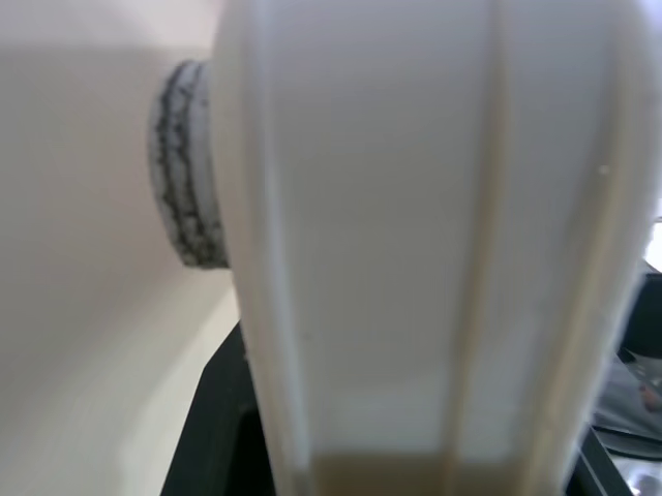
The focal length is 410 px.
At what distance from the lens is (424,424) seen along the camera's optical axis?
59 mm

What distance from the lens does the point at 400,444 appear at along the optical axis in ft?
0.195

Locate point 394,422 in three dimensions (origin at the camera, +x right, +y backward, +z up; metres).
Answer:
(0.009, -0.059, -0.025)

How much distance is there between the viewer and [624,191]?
55 millimetres

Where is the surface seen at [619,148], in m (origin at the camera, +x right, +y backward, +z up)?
(0.038, -0.054, 0.014)

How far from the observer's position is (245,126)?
54 mm

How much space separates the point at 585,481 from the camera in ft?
0.197

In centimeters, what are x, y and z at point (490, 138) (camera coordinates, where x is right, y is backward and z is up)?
(2.1, -5.4, 1.5)

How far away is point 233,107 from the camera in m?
0.054

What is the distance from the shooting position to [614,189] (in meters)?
0.055

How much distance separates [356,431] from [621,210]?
4.8 centimetres

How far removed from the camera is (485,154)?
5.5cm

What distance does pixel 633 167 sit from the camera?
2.12 inches
